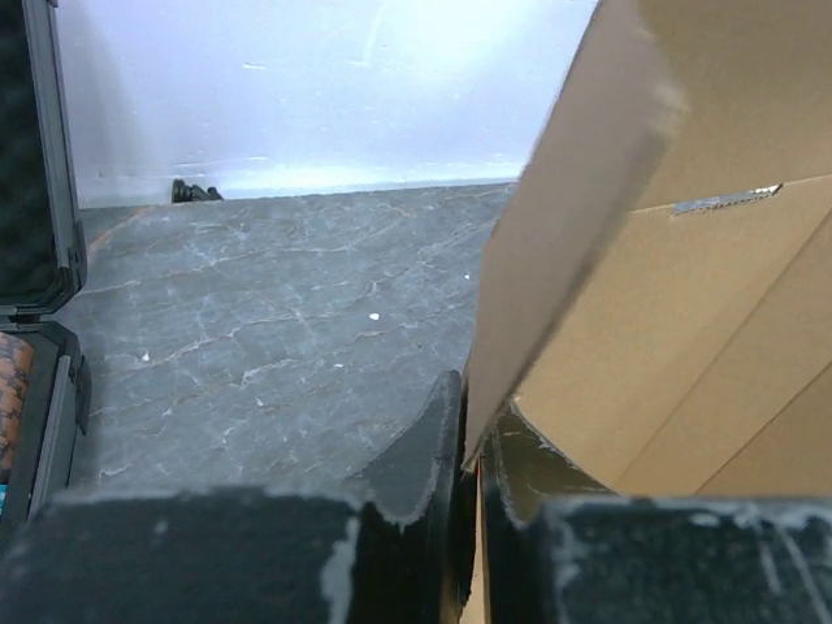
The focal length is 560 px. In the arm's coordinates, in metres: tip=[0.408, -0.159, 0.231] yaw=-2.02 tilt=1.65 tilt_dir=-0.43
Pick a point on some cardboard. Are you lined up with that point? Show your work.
Cardboard: pixel (778, 350)
Going straight down, the gripper lands at: (371, 622)
Error right in the image ≈ 0.172 m
Error up in the image ≈ 0.091 m
Image right, in the arm's axes = (cos(yaw), sin(yaw)) = (cos(-2.02), sin(-2.02)) = (-0.434, -0.901)
Image up, in the arm's axes = (-sin(yaw), cos(yaw)) = (0.901, -0.434)
Move = error right × image right + error up × image up = 0.172 × (-0.434, -0.901) + 0.091 × (0.901, -0.434) = (0.007, -0.194) m
Goal = tip + move = (0.408, -0.159) + (0.007, -0.194) = (0.415, -0.353) m
Length of the move = √(0.007² + (-0.194)²) = 0.194 m
Lined up (within 0.02 m)? 0.194 ≥ 0.02, so no
